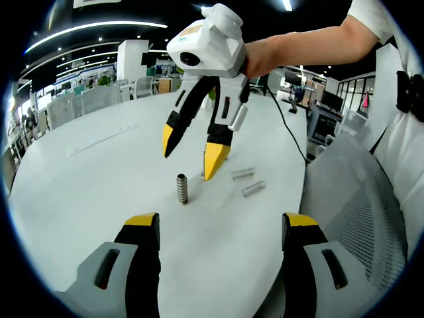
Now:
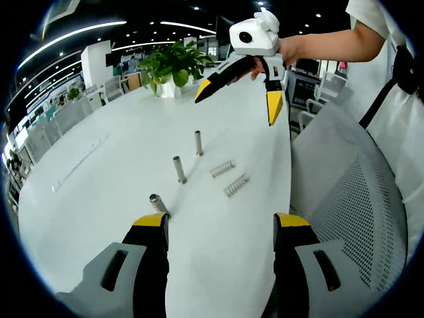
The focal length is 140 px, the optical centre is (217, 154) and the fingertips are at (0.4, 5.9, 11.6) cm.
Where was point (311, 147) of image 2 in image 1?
[323, 172]
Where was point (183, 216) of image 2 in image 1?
[199, 207]
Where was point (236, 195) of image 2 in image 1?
[251, 198]
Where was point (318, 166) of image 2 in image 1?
[326, 187]
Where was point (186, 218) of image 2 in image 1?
[201, 210]
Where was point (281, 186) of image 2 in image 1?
[293, 196]
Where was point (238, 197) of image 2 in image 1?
[254, 200]
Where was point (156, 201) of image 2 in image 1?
[182, 180]
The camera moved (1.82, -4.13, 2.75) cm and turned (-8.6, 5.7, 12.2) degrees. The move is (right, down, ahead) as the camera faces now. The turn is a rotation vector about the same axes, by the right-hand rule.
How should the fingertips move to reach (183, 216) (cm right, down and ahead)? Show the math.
In image 1: (199, 207)
Lens distortion: too large to triangulate
Depth by eye ≈ 20.3 cm
Right of the camera ≈ -5.3 cm
Down from the camera ≈ 9.8 cm
Offset = (right, down, depth) - fingertips = (-5.3, 9.8, 20.3) - (0.4, 5.9, 11.6) = (-5.7, 3.9, 8.7) cm
If I closed now, would that point be between the fingertips? no
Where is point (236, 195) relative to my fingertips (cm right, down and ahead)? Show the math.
In image 1: (251, 198)
Lens distortion: small
With the camera's turn undone = (251, 198) rotated by (8.6, -5.7, -12.2) degrees = (242, 169)
Disparity in y = 169 - 195 = -26 px
Pixels from centre = 169 - 154 = 15 px
Depth = (focal length × move down - pixels from centre × move ahead) / disparity = (140 × (-4.13) - 15 × 2.75) / (-26) = (-578.2 - 41.25) / (-26) = -619.45 / (-26) = 23.8 cm
Right of the camera ≈ 3.4 cm
Down from the camera ≈ 7.2 cm
Offset = (right, down, depth) - fingertips = (3.4, 7.2, 23.8) - (0.4, 5.9, 11.6) = (3.0, 1.3, 12.2) cm
If I closed now, would that point be between the fingertips? no
